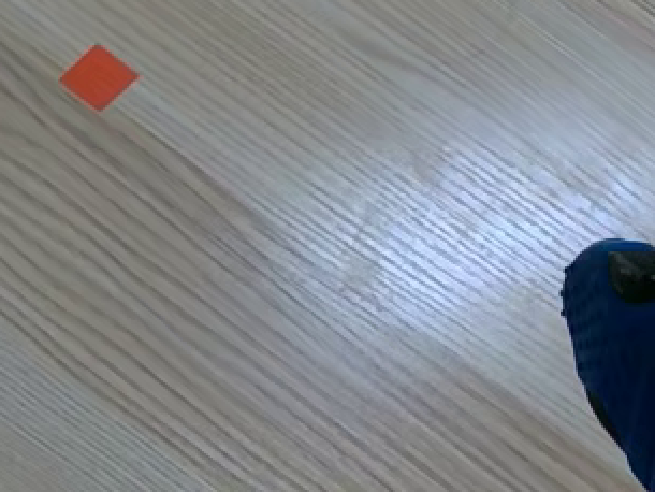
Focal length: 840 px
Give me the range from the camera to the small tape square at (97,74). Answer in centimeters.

Approximately 30.2 cm.

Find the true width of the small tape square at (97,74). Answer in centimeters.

Best guess: 2.0 cm.

